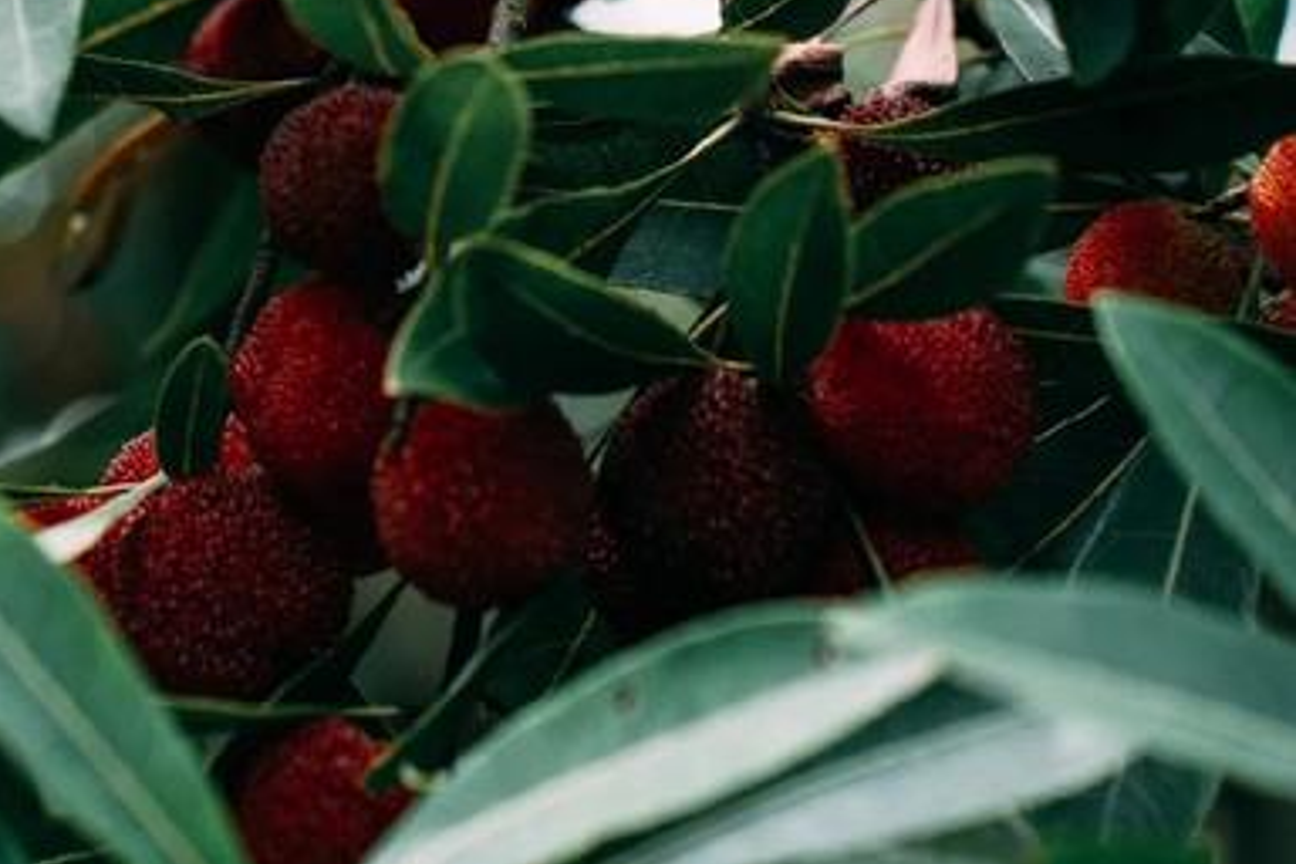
If I'm looking through this camera, how far away is the green leaf at pixel (626, 757)? -> 407 millimeters
If I'm looking through this camera, how far away is point (285, 538)? -> 490 millimeters
If I'm looking through this camera, how far away is point (680, 82)? -> 471 millimeters
